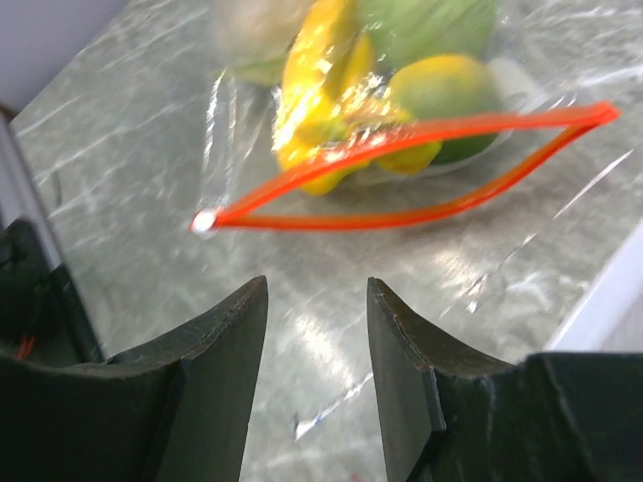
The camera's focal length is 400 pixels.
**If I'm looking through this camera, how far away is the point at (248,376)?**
Roughly 118 mm

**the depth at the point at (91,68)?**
Roughly 458 mm

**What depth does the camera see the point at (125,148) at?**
Roughly 401 mm

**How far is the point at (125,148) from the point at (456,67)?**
Roughly 334 mm

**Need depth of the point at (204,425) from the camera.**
Roughly 78 mm

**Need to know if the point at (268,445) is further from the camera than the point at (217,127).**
No

